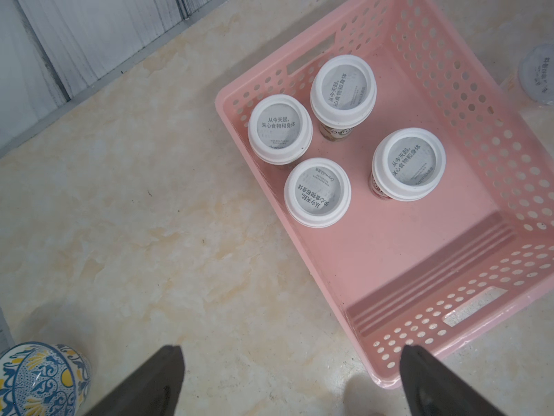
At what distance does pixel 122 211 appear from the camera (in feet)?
1.150

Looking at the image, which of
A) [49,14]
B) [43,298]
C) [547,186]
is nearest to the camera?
[547,186]

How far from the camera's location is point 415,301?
0.934 ft

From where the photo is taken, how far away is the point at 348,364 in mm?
289

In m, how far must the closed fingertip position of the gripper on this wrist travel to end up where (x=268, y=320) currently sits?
0.231

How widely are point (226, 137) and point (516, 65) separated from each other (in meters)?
0.403

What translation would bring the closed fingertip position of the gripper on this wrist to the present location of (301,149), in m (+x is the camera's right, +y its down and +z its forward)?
(0.024, -0.112, 0.161)

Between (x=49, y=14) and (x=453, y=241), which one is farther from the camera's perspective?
(x=49, y=14)

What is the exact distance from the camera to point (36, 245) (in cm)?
36.0

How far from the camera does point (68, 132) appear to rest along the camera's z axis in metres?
0.377

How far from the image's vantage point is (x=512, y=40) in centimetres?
31.4

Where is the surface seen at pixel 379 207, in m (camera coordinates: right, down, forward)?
(0.135, 0.000, 0.302)

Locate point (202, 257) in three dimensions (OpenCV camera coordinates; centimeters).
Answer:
(-10.5, 6.7, 32.7)

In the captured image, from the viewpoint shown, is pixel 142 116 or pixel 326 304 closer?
pixel 326 304

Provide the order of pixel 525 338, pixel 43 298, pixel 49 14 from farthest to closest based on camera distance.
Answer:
pixel 43 298, pixel 49 14, pixel 525 338

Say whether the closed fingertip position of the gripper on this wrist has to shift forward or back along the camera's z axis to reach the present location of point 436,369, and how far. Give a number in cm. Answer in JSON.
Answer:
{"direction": "back", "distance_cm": 2.1}

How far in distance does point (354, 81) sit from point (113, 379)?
0.472m

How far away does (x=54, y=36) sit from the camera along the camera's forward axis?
13.05 inches

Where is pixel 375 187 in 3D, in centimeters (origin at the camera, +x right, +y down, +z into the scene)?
(12.0, -2.2, 28.1)

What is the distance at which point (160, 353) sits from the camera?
85mm

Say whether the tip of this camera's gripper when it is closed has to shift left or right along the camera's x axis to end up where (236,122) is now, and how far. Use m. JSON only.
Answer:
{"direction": "left", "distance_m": 0.050}

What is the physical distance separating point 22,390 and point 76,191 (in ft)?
0.841

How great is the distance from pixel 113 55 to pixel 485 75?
0.498 meters

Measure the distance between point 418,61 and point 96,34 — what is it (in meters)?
0.442

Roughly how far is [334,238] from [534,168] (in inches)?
8.26

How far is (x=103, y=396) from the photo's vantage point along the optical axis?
320 millimetres
